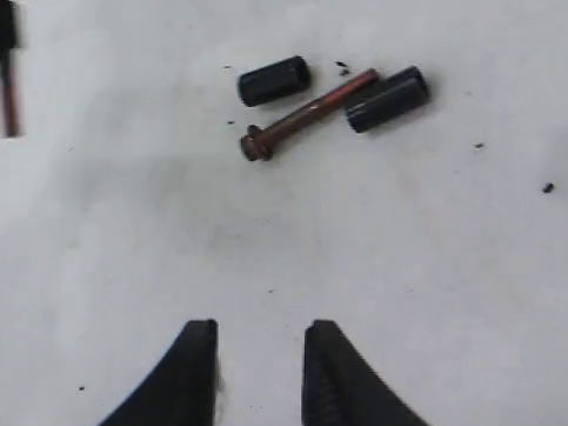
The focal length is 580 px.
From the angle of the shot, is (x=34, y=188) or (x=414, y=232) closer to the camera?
(x=414, y=232)

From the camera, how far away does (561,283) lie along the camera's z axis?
0.223 m

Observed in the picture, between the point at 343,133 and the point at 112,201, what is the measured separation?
16.2cm

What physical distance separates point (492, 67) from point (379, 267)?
9.6 cm

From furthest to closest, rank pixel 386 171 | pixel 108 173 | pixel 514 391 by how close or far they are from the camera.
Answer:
pixel 108 173
pixel 386 171
pixel 514 391

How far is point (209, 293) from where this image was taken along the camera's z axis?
310mm

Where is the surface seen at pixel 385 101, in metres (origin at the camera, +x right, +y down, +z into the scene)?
(0.044, -0.048, 0.252)

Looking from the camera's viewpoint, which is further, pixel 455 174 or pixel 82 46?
pixel 82 46

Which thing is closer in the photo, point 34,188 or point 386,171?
point 386,171

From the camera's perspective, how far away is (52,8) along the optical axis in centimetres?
41.1

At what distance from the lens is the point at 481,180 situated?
24.2 cm

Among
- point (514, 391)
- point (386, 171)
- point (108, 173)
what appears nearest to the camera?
point (514, 391)

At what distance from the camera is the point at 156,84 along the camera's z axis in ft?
1.136

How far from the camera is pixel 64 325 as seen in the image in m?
0.371

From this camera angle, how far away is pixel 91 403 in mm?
351

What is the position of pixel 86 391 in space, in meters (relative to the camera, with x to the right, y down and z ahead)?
(-0.123, 0.111, 0.355)

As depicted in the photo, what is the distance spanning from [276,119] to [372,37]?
0.061 m

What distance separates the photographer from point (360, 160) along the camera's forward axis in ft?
0.888

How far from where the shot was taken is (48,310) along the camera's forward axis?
1.251ft

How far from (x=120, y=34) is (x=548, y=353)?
0.992 ft

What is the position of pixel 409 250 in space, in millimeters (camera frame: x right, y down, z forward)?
(55, 16, 254)

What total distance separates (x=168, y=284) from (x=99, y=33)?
0.587 ft

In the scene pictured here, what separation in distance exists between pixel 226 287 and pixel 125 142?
0.395ft
